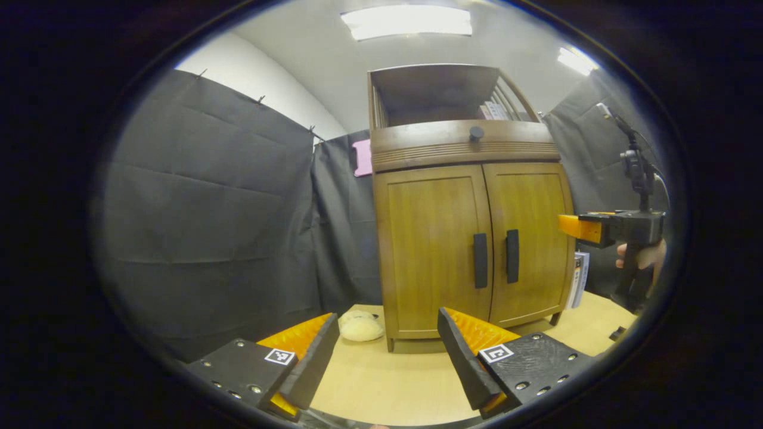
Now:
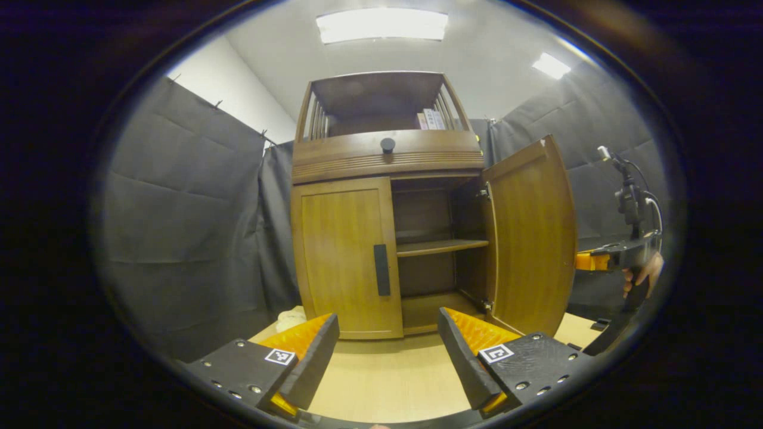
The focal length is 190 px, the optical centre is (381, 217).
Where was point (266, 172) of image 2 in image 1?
[319, 168]
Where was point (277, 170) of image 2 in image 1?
[331, 166]
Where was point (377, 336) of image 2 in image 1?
hidden
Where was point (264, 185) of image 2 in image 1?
[319, 175]
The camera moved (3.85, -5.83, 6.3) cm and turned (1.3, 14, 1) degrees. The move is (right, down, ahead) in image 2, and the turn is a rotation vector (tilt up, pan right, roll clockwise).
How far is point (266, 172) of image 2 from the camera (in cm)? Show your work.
Same point in image 1: (319, 168)
Lens distortion: too large to triangulate
Depth ≈ 127.2 cm
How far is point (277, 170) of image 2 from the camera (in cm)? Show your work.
Same point in image 1: (331, 166)
Lens distortion: too large to triangulate
Depth ≈ 128.1 cm
